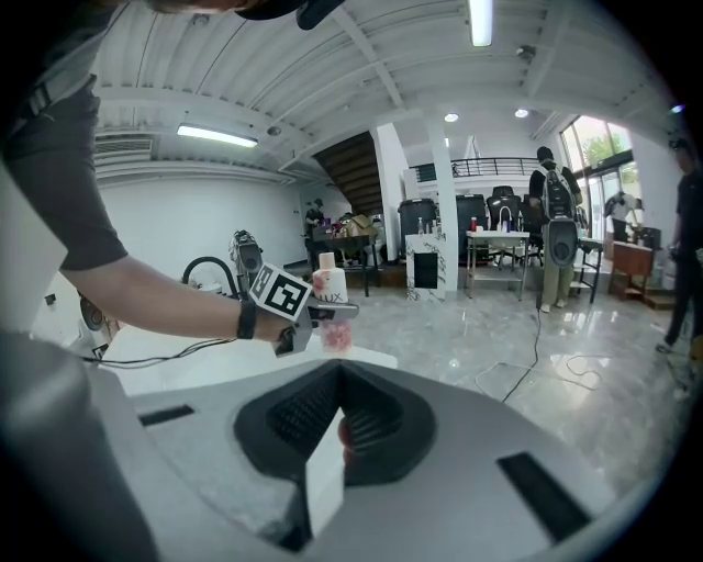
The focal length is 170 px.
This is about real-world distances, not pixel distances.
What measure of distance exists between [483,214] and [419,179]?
6.05m

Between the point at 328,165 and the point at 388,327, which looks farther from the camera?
the point at 328,165

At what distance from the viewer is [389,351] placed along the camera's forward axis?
47.20 inches

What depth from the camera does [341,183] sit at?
3701 millimetres

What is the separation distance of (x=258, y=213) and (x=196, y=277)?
196.2 cm

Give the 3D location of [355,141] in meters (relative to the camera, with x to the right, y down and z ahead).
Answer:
(0.143, -2.614, 2.584)

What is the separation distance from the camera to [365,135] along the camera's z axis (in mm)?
2449

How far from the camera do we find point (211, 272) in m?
2.67

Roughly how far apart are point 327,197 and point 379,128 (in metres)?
2.63

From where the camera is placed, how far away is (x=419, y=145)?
5115 mm

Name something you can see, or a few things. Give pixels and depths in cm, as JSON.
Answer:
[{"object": "bottle", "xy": [330, 283], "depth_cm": 33.0}]

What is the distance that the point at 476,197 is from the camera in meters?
1.87

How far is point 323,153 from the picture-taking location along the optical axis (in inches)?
114.06

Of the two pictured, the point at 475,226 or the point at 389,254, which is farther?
the point at 389,254

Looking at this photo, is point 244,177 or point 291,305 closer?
point 291,305

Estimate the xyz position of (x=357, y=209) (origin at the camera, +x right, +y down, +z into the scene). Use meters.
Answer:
(0.265, -1.935, 4.309)

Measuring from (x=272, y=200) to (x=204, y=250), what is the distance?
2.05m

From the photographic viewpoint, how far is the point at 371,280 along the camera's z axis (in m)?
2.80
